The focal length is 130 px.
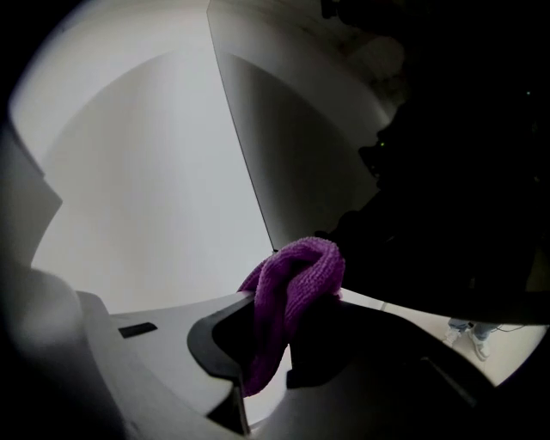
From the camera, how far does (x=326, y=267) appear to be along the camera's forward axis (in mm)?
70

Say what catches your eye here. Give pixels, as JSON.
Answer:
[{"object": "cloth", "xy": [292, 288]}]

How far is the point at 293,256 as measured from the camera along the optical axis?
0.270 ft

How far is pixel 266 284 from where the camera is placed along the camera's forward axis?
7.9cm

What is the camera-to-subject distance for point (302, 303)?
67 millimetres

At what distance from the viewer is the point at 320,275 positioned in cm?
6.9

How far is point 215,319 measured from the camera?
0.054m

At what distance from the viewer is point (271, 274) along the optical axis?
81 millimetres

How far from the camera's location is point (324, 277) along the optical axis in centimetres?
6.8
